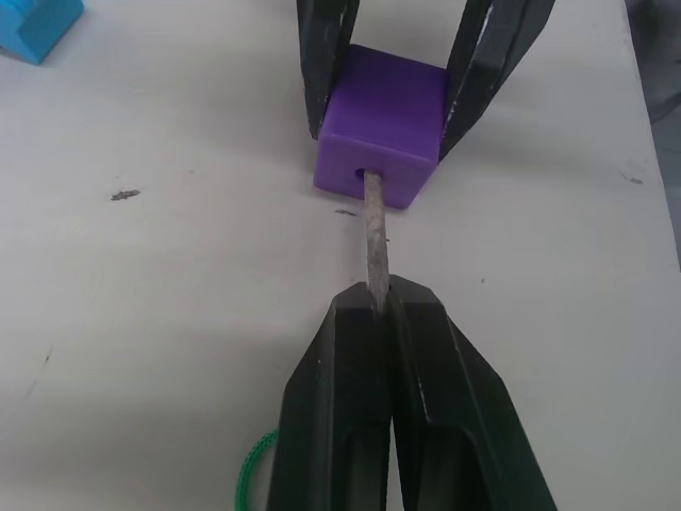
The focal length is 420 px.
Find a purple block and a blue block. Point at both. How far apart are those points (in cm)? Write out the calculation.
Purple block: pixel (384, 121), depth ≈ 10.3 cm
Blue block: pixel (32, 23), depth ≈ 12.6 cm
Gap in the image plane ≈ 11.1 cm
Depth gap = 12.6 - 10.3 = 2.3 cm
Distance = sqrt(gap in the image plane^2 + depth gap^2) = sqrt(11.1^2 + 2.3^2) = 11.3 cm
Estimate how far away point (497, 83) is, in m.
0.10
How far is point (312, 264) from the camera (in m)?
0.11
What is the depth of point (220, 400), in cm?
9.6
